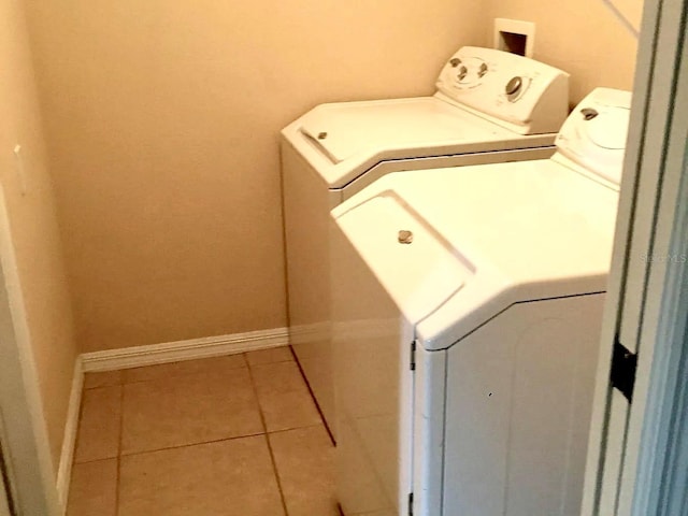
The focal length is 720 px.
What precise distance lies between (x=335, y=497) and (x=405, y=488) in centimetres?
76

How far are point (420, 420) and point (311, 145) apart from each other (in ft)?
4.26

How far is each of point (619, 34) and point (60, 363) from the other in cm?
190

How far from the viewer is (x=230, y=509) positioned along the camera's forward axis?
2061 mm

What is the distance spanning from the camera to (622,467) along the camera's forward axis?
0.81 metres

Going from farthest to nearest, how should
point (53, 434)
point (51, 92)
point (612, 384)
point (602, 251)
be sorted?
point (51, 92)
point (53, 434)
point (602, 251)
point (612, 384)

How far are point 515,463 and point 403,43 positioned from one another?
1743 millimetres

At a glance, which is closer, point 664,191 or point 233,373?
point 664,191

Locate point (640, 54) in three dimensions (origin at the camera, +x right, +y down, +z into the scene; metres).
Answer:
(0.29, -0.20, 0.71)

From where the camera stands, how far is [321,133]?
2.32 m

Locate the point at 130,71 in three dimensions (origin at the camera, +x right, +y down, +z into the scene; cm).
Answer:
(-72, -63, 246)

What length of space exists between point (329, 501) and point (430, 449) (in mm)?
909

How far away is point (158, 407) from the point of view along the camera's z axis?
2.53m

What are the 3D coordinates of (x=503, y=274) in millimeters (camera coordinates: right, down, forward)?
(272, 28, 1233)

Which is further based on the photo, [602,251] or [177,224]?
[177,224]

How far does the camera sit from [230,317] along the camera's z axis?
2.84 meters

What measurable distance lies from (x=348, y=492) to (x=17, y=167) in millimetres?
1206

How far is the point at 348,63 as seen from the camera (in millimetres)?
2605

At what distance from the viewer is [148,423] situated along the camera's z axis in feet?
8.02

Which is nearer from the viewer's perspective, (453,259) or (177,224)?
(453,259)

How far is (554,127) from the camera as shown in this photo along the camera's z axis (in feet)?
7.00

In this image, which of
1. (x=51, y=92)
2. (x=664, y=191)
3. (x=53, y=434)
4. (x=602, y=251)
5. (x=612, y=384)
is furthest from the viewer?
(x=51, y=92)

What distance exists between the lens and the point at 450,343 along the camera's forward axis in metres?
1.21
